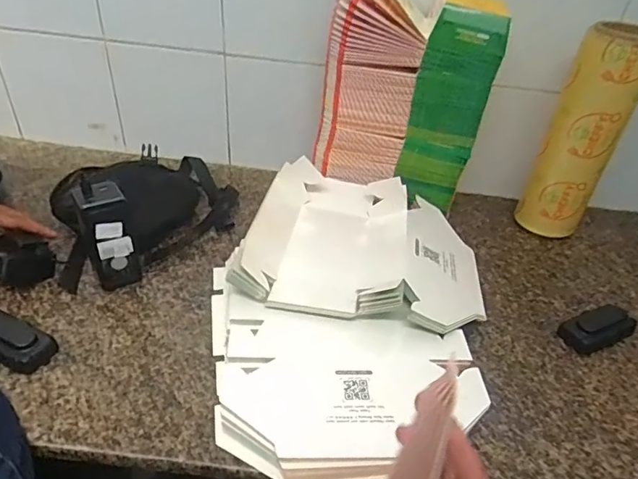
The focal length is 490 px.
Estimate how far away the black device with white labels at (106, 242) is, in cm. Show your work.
Endpoints: (86, 180), (112, 291)
Real size: about 14.5 cm
Apparent size = sqrt((112 - 86)^2 + (291 - 180)^2) = 114 px
Distance = focal length * real size / apparent size = 490 * 14.5 / 114 = 62.3 cm
